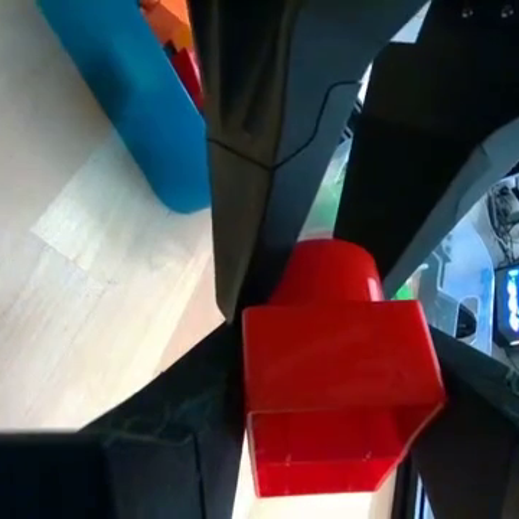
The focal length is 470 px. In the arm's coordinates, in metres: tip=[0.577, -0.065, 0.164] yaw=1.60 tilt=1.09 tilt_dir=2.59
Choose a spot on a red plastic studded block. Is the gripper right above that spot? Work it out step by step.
Red plastic studded block: pixel (342, 368)
Spot straight below the gripper: (28, 412)
Error right in the image ≈ -0.020 m (measured in the arm's xy plane; from this camera angle, the point appears right of the landing spot)
Error up in the image ≈ -0.014 m (measured in the arm's xy plane; from this camera angle, the point appears above the landing spot)
Image right, in the arm's axes = (cos(yaw), sin(yaw)) = (cos(1.60), sin(1.60)) = (-0.029, 1.000)
Image up, in the arm's axes = (-sin(yaw), cos(yaw)) = (-1.000, -0.029)
Move = error right × image right + error up × image up = -0.020 × (-0.029, 1.000) + (-0.014) × (-1.000, -0.029) = (0.015, -0.020) m
Goal = tip + move = (0.577, -0.065) + (0.015, -0.020) = (0.592, -0.085) m
Length of the move = √(0.015² + (-0.020)²) = 0.025 m
Lined up (within 0.02 m)? 0.025 ≥ 0.02, so no
